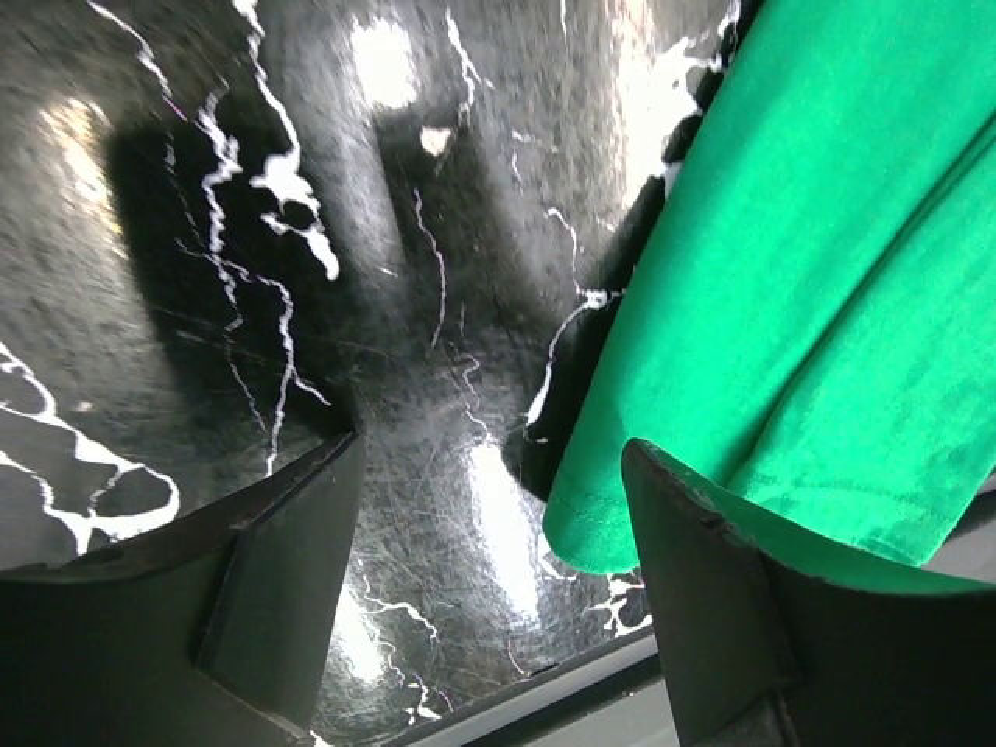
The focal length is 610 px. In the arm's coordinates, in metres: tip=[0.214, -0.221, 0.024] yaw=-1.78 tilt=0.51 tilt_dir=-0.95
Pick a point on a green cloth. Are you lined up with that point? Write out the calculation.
Green cloth: pixel (800, 349)
Spot straight below the gripper: (471, 424)
Offset right in the image ≈ 0.101 m
Offset up in the image ≈ 0.010 m
Image right, in the arm's axes = (cos(yaw), sin(yaw)) = (cos(-1.78), sin(-1.78)) = (-0.208, -0.978)
Image up, in the arm's axes = (-sin(yaw), cos(yaw)) = (0.978, -0.208)
Move = offset right × image right + offset up × image up = 0.101 × (-0.208, -0.978) + 0.010 × (0.978, -0.208) = (-0.011, -0.101) m
New position = tip + move = (0.214, -0.221) + (-0.011, -0.101) = (0.203, -0.322) m
Length of the move = √((-0.011)² + (-0.101)²) = 0.102 m
Lined up (within 0.02 m)? 0.102 ≥ 0.02, so no
